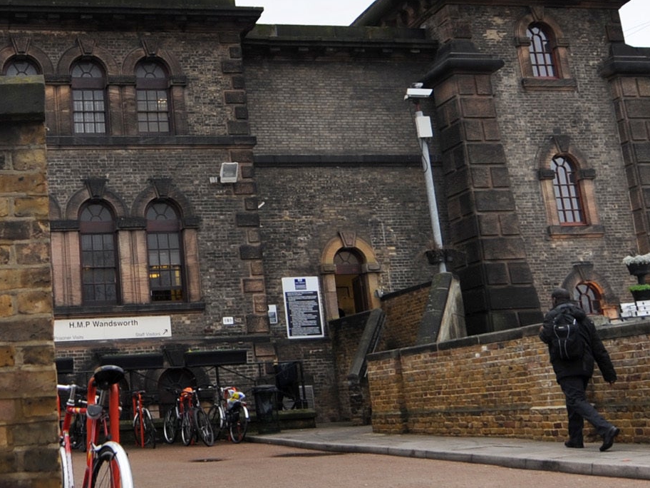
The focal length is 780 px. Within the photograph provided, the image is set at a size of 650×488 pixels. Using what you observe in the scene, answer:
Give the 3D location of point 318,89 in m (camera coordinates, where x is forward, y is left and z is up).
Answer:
(19.93, 0.44, 3.64)

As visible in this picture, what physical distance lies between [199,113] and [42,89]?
1544cm

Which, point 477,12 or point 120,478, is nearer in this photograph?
point 120,478

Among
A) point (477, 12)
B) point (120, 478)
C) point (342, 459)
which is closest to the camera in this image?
point (120, 478)

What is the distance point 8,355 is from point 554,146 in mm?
19865

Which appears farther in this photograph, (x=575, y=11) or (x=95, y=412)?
(x=575, y=11)

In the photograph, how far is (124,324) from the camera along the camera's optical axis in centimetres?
1548

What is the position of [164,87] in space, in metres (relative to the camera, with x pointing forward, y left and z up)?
(17.59, 3.64, 3.53)

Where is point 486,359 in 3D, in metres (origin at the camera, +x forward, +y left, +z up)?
(12.43, -2.01, -1.68)

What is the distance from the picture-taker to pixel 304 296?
59.4ft

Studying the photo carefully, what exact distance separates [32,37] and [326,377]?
979 cm

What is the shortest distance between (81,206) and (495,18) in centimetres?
1111

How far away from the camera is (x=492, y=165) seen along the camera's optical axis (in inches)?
791

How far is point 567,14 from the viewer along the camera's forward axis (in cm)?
2241

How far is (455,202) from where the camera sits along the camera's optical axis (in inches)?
798

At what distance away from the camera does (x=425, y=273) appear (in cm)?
1971

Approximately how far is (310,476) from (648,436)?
3.80 metres

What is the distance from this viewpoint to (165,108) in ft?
57.4

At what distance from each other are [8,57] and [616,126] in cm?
1443

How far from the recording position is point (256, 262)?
17198mm

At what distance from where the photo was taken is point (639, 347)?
34.3 feet

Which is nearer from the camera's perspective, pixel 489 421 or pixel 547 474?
pixel 547 474

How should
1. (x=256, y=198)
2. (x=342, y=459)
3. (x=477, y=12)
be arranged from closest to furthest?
(x=342, y=459)
(x=256, y=198)
(x=477, y=12)
